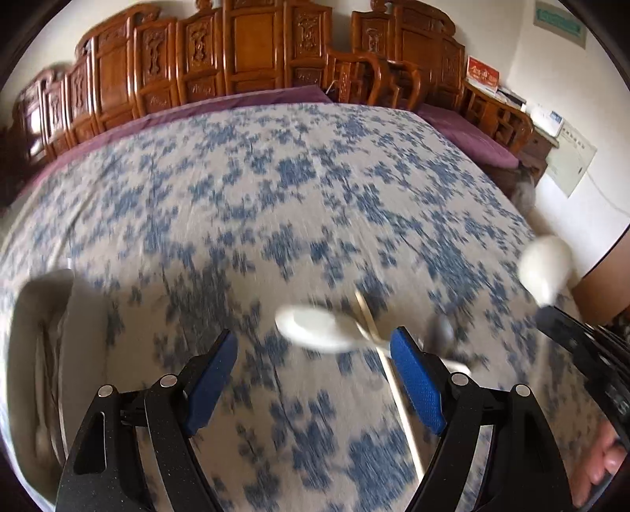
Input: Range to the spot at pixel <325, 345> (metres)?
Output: 0.150 m
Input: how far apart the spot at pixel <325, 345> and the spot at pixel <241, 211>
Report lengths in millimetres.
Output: 159 mm
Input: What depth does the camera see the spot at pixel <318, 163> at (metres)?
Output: 0.295 m
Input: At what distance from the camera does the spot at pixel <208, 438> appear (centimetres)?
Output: 11.9 cm
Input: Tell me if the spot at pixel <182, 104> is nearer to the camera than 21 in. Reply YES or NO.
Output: NO
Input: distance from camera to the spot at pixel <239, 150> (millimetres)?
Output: 309 mm
